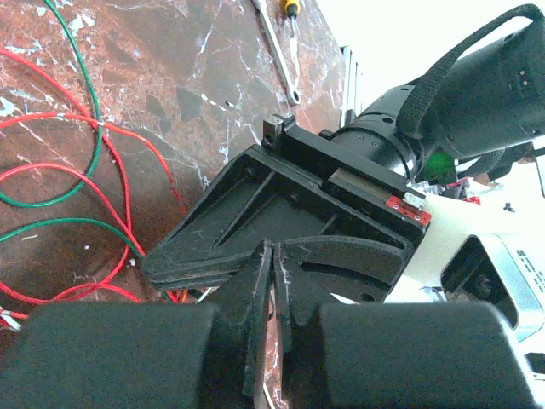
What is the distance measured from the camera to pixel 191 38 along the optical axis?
10.11 inches

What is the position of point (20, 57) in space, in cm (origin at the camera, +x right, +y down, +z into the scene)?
(-11.5, -6.7, 15.0)

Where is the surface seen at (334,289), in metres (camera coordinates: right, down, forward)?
(0.031, 0.043, 0.171)

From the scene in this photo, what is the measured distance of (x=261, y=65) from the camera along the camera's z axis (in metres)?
0.34

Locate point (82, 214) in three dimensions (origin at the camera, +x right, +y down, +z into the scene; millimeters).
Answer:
(-91, 4, 157)

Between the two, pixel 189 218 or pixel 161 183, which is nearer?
pixel 189 218

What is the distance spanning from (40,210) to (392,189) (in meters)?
0.16

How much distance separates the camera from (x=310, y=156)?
0.565ft

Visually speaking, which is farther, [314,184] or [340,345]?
[314,184]

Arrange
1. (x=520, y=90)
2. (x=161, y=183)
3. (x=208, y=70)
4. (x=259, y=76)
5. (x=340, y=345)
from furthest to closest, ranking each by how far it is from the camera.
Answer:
(x=259, y=76) → (x=208, y=70) → (x=161, y=183) → (x=520, y=90) → (x=340, y=345)

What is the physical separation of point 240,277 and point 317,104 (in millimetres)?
392

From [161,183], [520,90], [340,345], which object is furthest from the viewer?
[161,183]

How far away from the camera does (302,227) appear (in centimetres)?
16.3

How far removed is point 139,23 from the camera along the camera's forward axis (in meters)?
0.21

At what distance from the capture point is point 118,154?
0.18 m

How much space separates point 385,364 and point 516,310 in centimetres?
12.5

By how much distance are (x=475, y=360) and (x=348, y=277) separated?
131 millimetres

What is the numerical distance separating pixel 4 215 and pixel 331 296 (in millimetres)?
132

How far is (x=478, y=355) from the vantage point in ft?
0.10

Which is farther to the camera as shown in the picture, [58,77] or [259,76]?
[259,76]

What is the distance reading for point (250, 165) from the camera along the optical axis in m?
0.18

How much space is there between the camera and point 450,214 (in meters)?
0.15

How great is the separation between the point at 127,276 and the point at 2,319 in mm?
53
